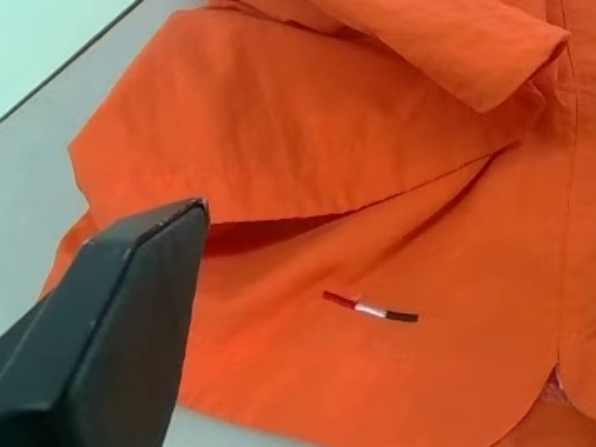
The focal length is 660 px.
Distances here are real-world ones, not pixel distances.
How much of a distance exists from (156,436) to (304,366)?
0.440ft

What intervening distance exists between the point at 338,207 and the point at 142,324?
0.549ft

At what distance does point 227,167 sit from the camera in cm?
26.0

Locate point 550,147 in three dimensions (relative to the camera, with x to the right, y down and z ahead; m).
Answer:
(0.090, -0.027, 0.227)

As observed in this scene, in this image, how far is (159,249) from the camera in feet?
0.276

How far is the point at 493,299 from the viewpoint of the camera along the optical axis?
205 millimetres

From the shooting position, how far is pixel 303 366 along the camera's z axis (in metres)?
0.214

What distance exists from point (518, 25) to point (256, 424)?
0.539 ft

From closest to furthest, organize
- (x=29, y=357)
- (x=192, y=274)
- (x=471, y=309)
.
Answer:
1. (x=29, y=357)
2. (x=192, y=274)
3. (x=471, y=309)

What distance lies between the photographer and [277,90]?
10.71 inches

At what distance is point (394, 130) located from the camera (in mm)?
247

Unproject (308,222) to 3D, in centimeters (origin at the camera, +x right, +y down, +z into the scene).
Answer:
(0.4, -0.1, 24.7)

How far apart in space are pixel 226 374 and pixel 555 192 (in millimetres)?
125

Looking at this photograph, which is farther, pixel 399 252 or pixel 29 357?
pixel 399 252

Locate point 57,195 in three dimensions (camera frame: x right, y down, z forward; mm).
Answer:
(-105, -13, 300)

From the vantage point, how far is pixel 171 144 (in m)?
0.271

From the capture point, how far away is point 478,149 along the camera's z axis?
23.5 cm

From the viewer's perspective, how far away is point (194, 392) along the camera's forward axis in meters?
0.219

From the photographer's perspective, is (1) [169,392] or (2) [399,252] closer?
(1) [169,392]

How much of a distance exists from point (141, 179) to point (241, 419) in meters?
0.104

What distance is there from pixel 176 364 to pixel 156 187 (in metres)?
0.176

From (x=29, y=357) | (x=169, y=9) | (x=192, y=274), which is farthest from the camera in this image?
(x=169, y=9)

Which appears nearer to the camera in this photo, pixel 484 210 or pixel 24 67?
pixel 484 210
